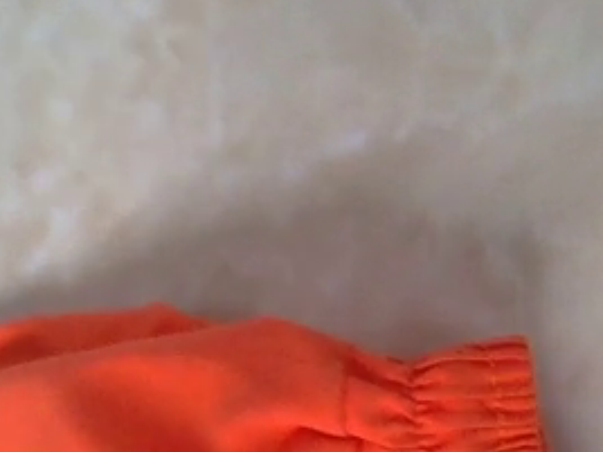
**Which one is less deep in the scene, the point at [295, 32] or the point at [84, 86]?**
the point at [295, 32]

**Give me the difference in range between the point at [156, 32] and the point at [601, 163], the first being farther. [m]**
0.108 m

**What's the spatial distance between the point at [84, 86] and the point at [399, 392]? [m]**
0.200 m

**So how far away from us is the point at [399, 392] in this picture? [m]**
0.220 m

**how about the point at [430, 120], is it farther than 0.5 m from the camera**
no

